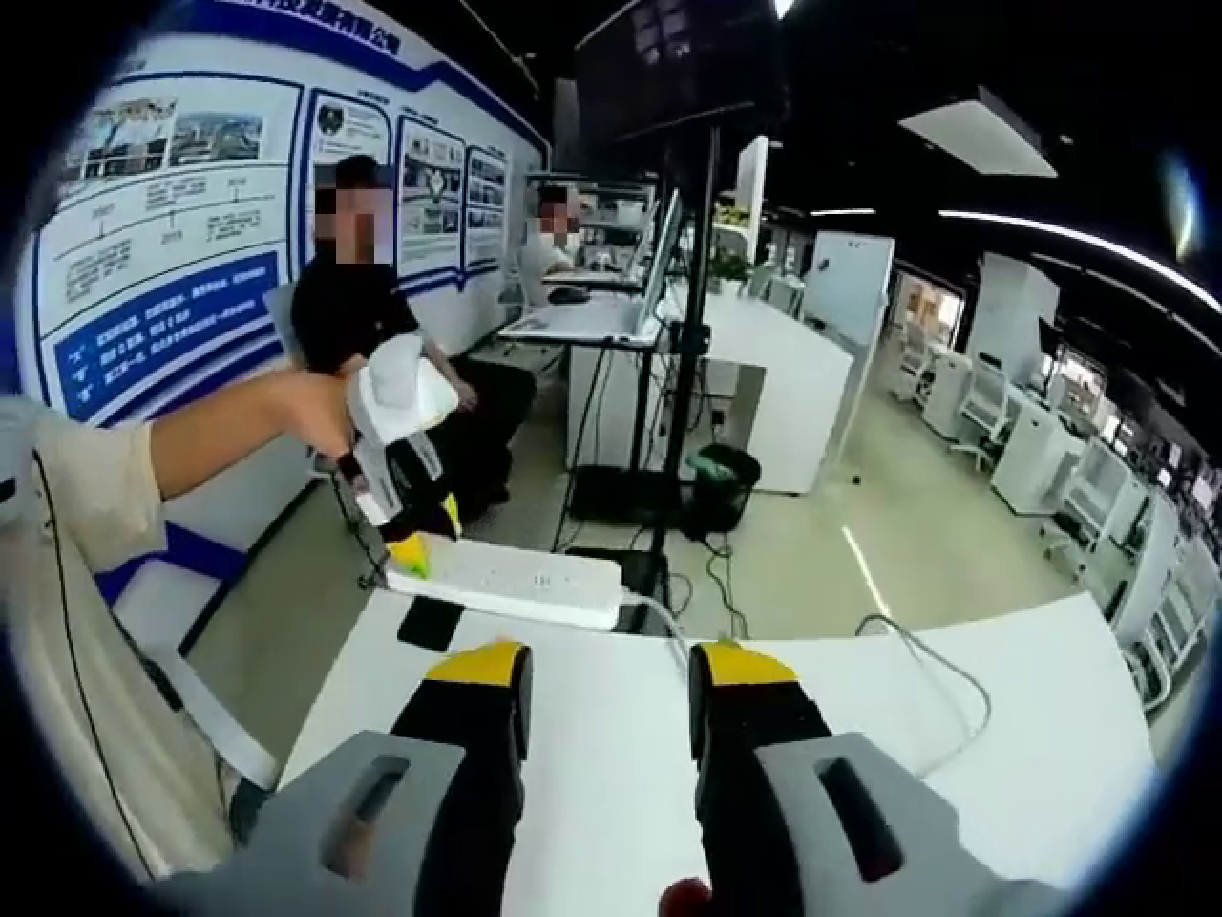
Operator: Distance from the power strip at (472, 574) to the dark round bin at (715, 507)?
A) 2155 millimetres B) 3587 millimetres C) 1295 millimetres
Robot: C
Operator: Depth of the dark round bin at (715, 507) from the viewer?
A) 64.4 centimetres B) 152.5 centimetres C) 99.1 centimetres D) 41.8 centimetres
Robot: B
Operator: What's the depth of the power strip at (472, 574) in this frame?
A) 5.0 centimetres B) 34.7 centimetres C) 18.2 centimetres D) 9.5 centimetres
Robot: B
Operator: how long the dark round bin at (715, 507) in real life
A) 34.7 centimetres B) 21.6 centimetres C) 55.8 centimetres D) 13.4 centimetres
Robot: A
